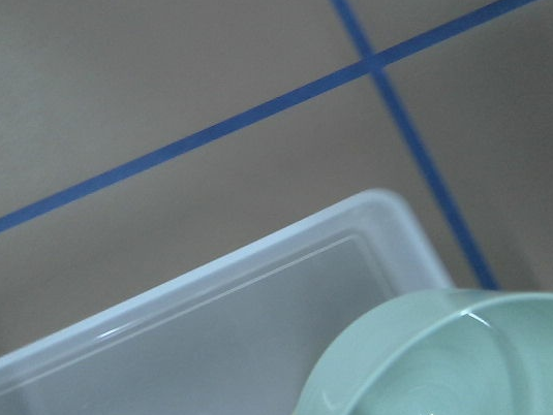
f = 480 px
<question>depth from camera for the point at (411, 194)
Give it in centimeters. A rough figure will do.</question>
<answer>31cm</answer>
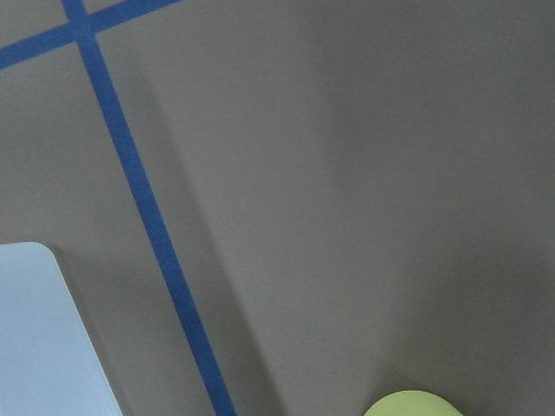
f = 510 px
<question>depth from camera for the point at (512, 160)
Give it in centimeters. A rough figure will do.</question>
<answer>25cm</answer>
